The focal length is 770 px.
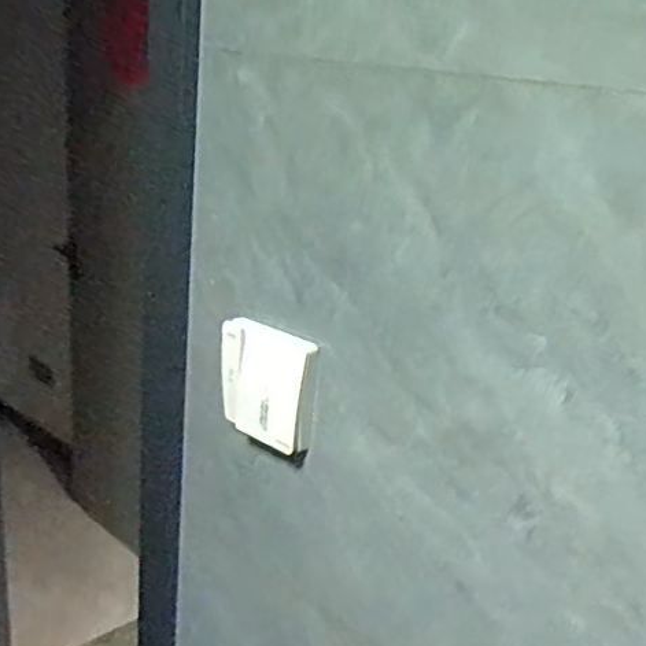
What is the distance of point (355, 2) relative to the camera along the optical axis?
1.677 ft

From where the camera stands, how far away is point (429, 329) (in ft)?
1.630

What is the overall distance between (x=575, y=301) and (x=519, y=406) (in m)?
0.072

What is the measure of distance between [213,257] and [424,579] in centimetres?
30.0

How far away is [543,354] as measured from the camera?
1.443 feet

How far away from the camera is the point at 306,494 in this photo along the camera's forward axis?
0.602 metres

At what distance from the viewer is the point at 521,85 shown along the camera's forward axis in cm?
43.4

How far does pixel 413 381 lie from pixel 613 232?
0.529ft

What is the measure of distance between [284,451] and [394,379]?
11.7 cm

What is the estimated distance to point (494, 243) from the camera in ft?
1.502

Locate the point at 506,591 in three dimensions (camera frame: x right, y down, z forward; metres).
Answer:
(0.119, 0.174, 0.479)

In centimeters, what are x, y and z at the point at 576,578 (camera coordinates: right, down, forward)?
(15.2, 15.3, 44.3)

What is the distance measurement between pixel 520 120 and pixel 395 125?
0.288 ft

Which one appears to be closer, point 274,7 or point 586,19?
point 586,19

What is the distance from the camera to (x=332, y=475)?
1.895ft

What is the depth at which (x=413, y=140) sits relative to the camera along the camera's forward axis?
488 millimetres

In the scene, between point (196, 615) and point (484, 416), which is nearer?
point (484, 416)

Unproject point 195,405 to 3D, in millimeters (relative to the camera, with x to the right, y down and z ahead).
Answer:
(-112, 74, 679)

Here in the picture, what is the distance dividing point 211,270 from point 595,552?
0.364m

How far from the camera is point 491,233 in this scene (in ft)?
1.502

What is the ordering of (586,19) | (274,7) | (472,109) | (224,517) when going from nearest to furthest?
(586,19), (472,109), (274,7), (224,517)

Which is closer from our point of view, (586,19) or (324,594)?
(586,19)

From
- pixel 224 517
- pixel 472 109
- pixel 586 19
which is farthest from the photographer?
pixel 224 517
